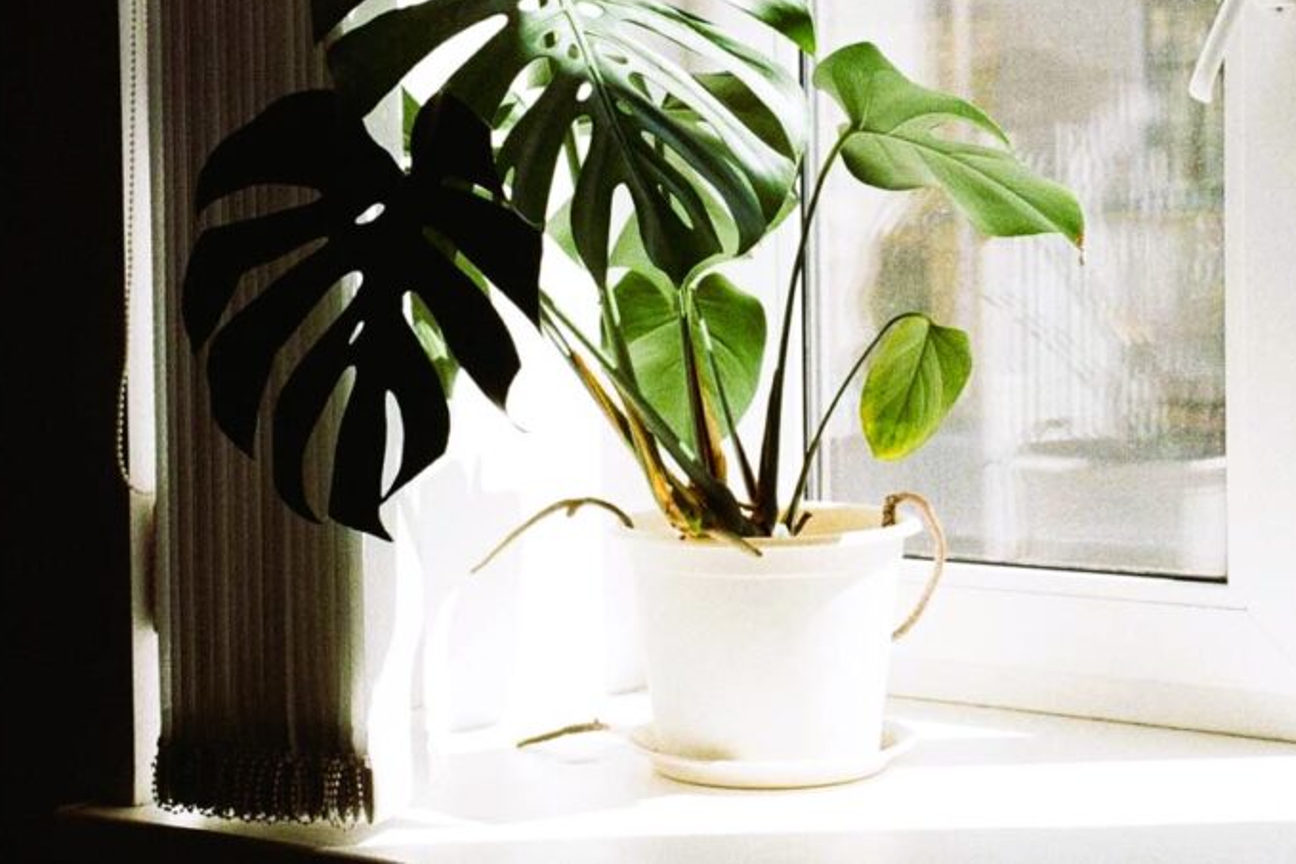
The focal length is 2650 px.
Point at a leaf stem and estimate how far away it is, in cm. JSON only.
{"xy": [775, 397], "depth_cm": 173.2}
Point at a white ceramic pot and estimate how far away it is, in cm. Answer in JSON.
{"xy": [772, 637], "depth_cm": 172.3}
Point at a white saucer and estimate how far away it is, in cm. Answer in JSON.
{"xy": [772, 769], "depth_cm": 174.4}
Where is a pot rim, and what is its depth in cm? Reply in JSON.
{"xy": [836, 538], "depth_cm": 172.6}
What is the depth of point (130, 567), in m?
1.803
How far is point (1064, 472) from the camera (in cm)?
196.2
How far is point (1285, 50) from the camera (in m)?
1.839
